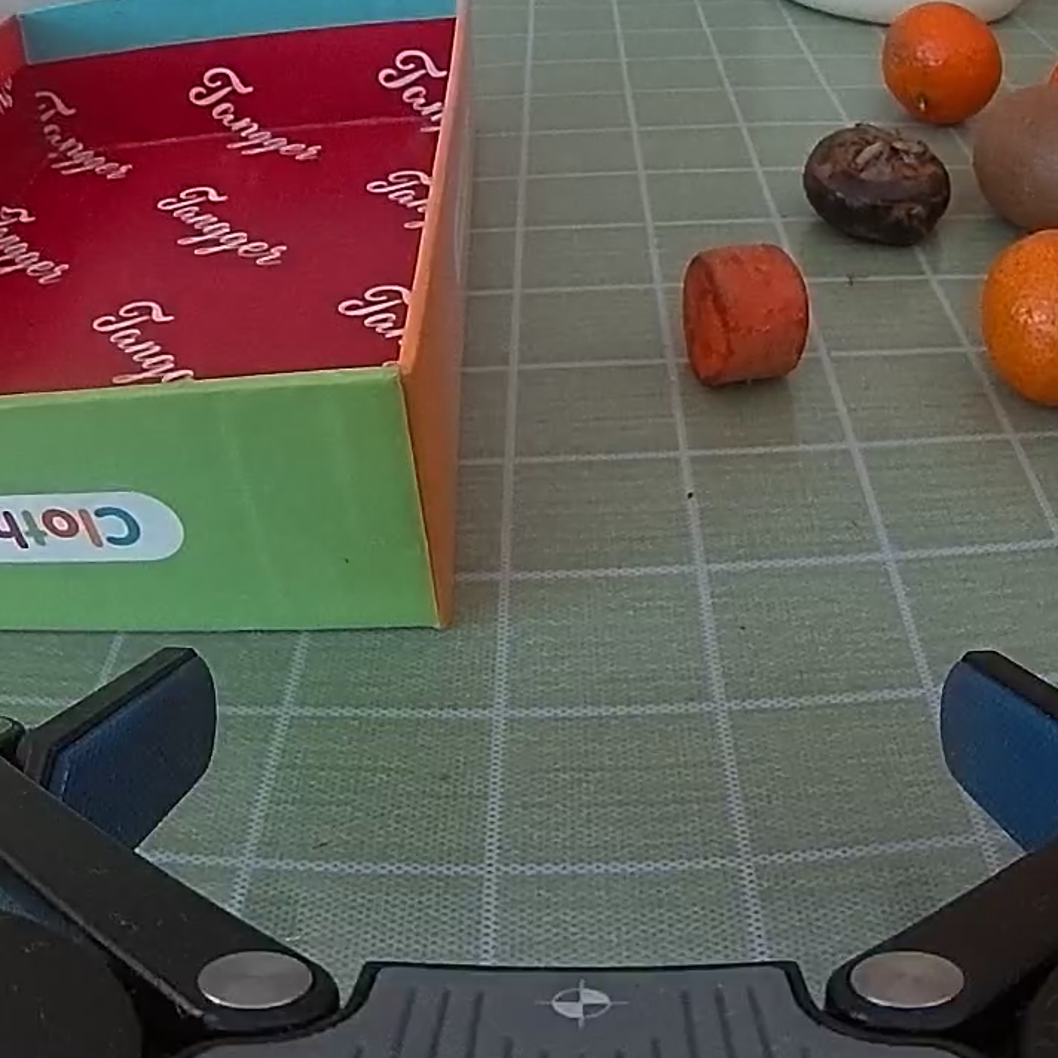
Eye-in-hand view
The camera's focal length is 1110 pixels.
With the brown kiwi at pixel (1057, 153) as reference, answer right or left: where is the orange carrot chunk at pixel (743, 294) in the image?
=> left
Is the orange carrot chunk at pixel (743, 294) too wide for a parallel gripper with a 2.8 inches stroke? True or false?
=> false
